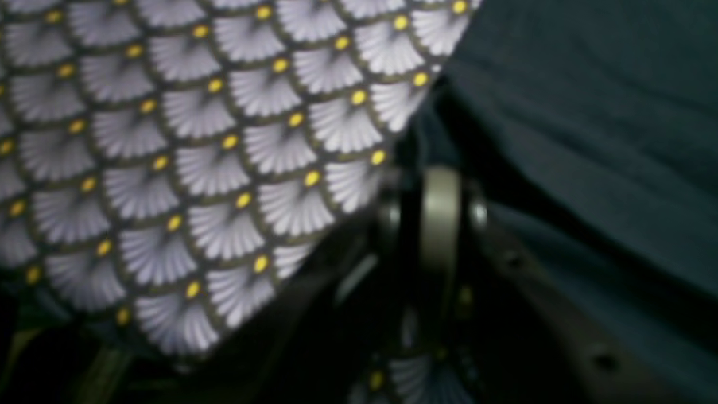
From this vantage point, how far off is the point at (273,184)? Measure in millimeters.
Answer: Around 184 mm.
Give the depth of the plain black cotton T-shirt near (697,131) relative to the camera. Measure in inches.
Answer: It's 6.4 in away.
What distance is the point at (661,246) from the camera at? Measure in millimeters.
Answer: Estimated at 154 mm.
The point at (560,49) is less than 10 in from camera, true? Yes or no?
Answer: yes
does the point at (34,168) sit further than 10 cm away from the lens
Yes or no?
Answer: yes
